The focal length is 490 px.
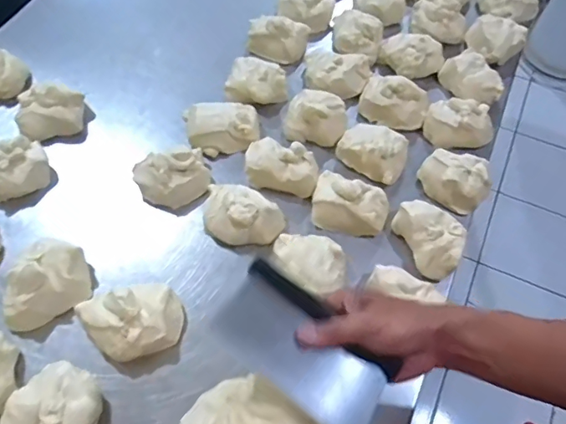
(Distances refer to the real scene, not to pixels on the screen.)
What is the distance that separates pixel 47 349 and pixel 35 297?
2.64 inches

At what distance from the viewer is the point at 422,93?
2.623ft

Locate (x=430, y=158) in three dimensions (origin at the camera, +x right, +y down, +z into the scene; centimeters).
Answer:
(21.8, -7.9, 73.3)

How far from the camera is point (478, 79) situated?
0.810m

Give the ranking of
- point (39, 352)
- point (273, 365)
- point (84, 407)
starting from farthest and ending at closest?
point (39, 352) → point (84, 407) → point (273, 365)

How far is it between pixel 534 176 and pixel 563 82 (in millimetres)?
553

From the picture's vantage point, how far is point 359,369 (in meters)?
0.424

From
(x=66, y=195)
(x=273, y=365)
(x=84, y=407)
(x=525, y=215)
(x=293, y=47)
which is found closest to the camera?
(x=273, y=365)

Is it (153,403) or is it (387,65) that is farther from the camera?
(387,65)

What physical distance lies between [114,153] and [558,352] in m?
0.662

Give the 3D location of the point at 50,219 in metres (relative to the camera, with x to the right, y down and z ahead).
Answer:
(-0.342, 0.011, 0.726)

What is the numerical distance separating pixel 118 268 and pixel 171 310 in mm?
121

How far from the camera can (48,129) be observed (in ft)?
2.553

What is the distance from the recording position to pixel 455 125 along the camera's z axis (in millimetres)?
760

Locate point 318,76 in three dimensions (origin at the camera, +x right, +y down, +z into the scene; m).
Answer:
(0.060, -0.225, 0.820)

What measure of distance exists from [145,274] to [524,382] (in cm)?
48.1

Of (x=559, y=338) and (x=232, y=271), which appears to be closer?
(x=559, y=338)

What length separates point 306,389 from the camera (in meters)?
0.387

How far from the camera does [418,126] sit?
0.797 metres

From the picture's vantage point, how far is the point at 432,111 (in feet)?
2.578

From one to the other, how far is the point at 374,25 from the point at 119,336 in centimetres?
66.5

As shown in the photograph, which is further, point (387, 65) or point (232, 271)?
point (387, 65)

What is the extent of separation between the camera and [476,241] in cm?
167.0
